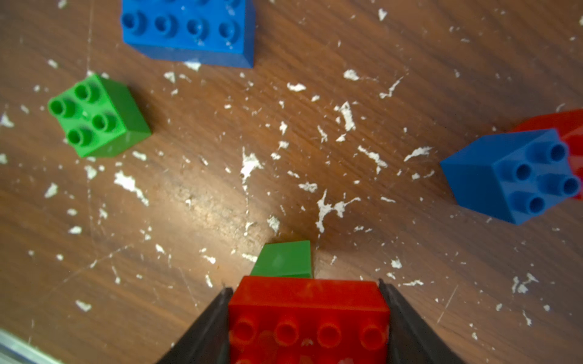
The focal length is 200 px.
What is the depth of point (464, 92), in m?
0.126
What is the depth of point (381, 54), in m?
0.124
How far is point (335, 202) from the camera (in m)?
0.134
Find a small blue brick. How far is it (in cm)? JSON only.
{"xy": [509, 175], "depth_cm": 9.2}
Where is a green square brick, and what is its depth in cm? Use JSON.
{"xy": [96, 111], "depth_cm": 11.1}
